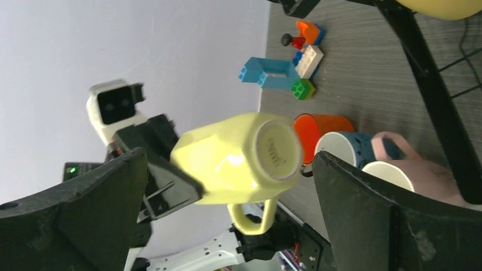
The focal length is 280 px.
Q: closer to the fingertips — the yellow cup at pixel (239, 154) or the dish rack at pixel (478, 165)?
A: The yellow cup
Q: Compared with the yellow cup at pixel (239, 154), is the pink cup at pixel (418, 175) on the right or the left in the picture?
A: Right
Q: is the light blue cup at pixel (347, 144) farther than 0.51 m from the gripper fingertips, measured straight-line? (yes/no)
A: No
